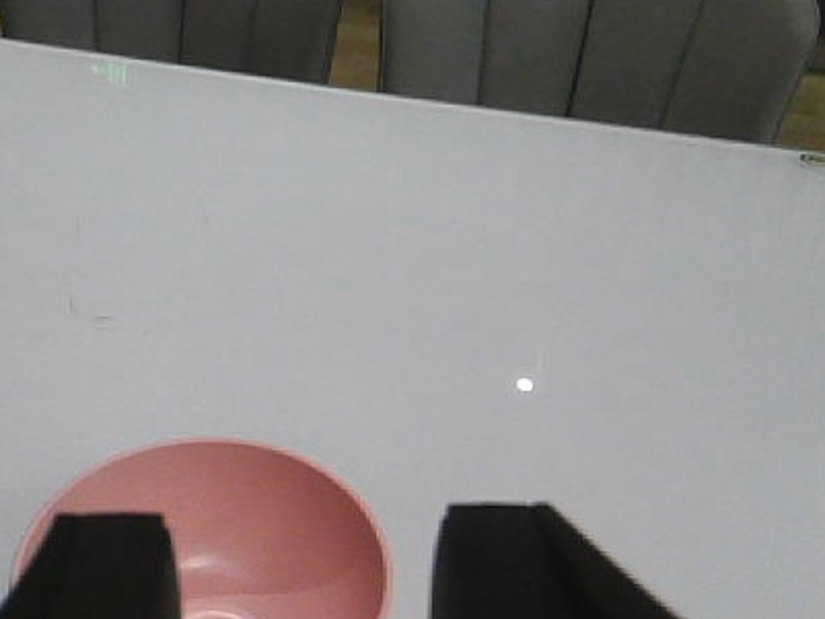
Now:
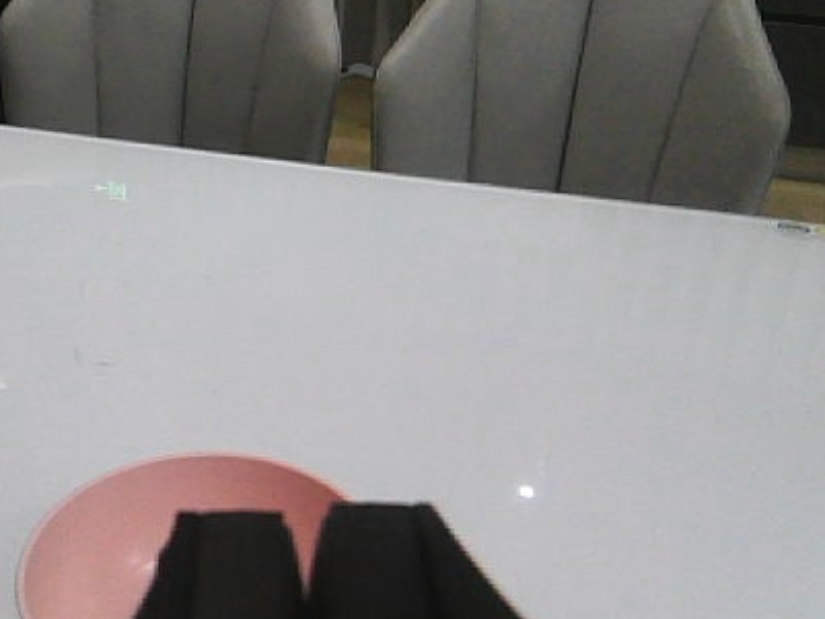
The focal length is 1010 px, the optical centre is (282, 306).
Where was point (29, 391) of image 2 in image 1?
[24, 348]
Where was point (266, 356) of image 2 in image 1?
[268, 308]
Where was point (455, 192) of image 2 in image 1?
[466, 116]
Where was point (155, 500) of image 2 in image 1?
[153, 489]
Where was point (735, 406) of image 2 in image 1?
[749, 365]
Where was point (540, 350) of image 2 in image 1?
[550, 301]
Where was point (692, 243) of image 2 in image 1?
[711, 177]
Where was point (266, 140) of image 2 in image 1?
[269, 43]
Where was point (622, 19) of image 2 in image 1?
out of view
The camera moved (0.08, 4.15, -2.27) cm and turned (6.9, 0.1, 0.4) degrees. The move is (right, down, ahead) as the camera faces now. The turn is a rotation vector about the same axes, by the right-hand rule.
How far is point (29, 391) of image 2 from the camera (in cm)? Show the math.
Match in image 1: (24, 348)
Lens distortion: small
Without the rotation = (24, 348) rotated by (-6.9, -0.1, -0.4) degrees = (20, 473)
Parallax in y = 473 - 391 = 82 px
Pixels from centre = 473 - 306 = 167 px
Depth = (focal length * move down - pixels from centre * move ahead) / parallax = (1010 * 4.15 - 167 * (-2.27)) / 82 = (4191.5 - (-379.09)) / 82 = 4570.59 / 82 = 55.7 cm
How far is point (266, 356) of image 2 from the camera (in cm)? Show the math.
Match in image 1: (268, 308)
Lens distortion: small
Without the rotation = (268, 308) rotated by (-6.9, -0.1, -0.4) degrees = (267, 430)
Parallax in y = 430 - 356 = 74 px
Pixels from centre = 430 - 306 = 124 px
Depth = (focal length * move down - pixels from centre * move ahead) / parallax = (1010 * 4.15 - 124 * (-2.27)) / 74 = (4191.5 - (-281.48)) / 74 = 4472.98 / 74 = 60.4 cm
